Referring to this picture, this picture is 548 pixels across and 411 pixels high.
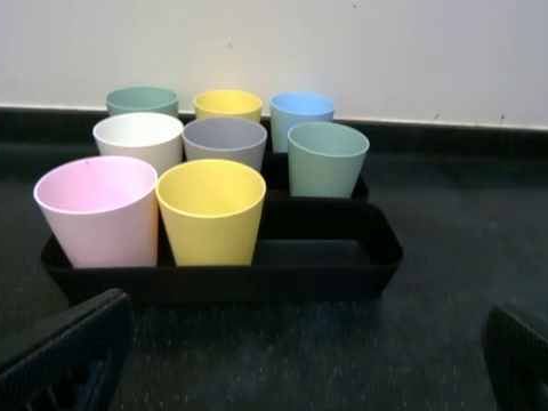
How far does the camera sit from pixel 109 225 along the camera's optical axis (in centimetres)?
23.2

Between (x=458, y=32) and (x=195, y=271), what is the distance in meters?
0.42

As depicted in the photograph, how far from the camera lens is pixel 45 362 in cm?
6.8

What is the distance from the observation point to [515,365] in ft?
0.27

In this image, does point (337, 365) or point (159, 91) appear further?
point (159, 91)

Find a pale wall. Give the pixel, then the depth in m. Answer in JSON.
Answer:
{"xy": [388, 57], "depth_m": 0.452}

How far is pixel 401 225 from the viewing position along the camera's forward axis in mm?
381

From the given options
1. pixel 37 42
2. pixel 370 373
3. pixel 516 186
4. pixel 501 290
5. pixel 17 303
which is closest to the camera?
pixel 370 373

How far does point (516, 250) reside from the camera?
359 mm

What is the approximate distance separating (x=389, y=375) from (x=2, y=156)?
49.0 centimetres

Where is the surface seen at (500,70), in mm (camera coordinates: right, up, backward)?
(298, 178, -471)

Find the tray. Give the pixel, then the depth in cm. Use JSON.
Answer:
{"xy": [275, 280], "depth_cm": 26.9}

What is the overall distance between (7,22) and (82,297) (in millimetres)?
337

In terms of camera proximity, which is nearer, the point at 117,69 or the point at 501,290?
the point at 501,290

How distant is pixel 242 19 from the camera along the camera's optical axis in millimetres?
418

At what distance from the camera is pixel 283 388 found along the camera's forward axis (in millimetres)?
229

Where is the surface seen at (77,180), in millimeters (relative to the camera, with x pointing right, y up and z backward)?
(-139, 17, -266)

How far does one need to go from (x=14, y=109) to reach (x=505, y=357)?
0.55 meters

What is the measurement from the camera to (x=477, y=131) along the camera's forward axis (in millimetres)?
503
